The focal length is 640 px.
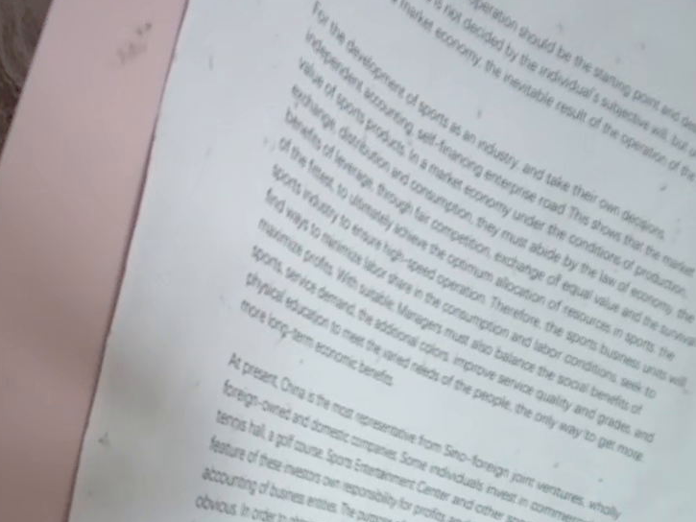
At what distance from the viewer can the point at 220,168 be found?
0.144m

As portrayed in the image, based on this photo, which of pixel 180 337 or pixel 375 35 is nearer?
pixel 180 337

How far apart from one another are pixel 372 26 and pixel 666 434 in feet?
0.474

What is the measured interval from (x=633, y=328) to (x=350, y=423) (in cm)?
9.7

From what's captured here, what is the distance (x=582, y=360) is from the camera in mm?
210

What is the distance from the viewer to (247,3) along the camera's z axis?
0.150 metres

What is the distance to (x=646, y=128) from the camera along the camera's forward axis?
0.220 metres

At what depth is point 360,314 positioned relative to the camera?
164mm

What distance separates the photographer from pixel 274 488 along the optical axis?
0.142m

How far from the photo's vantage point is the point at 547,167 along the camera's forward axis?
7.93 inches

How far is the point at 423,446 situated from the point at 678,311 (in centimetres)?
9.1

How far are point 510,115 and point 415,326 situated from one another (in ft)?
0.181

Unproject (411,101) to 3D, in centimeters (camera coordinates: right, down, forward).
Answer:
(1.2, -3.4, 17.6)

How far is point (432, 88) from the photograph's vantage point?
0.590ft

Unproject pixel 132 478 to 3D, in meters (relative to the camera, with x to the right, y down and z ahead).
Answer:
(-0.041, 0.040, 0.119)

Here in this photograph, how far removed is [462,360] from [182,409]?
0.082m

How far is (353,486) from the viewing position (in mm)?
159

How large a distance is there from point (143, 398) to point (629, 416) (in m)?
0.153

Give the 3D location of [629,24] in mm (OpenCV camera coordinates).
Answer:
(65, -53, 216)
